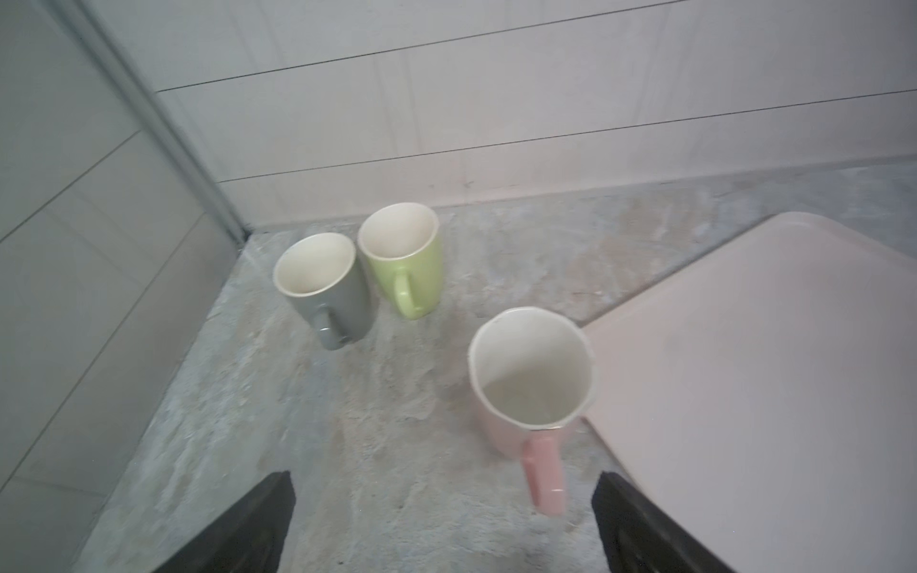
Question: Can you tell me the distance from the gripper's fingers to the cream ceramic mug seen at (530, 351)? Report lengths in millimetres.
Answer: About 182 mm straight-line.

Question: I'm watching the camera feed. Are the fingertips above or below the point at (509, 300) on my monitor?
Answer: The fingertips appear below the point at (509, 300) in the image.

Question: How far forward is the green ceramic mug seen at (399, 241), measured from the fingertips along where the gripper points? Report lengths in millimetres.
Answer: 290 mm from the fingertips.

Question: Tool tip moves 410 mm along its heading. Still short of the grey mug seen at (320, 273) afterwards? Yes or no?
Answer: no

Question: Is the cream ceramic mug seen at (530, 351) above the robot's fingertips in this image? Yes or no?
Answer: Yes.

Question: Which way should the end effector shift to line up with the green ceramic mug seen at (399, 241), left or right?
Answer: For the green ceramic mug seen at (399, 241), it's left.

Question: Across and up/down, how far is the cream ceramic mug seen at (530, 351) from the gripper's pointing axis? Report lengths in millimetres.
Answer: Aligning the claw with the cream ceramic mug seen at (530, 351) in the gripper's own frame takes 70 mm right and 66 mm down.

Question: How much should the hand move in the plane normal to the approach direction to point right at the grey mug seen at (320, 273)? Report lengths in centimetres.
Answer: The alignment correction needed for the grey mug seen at (320, 273) in the tool frame is 13.6 cm left and 4.5 cm down.

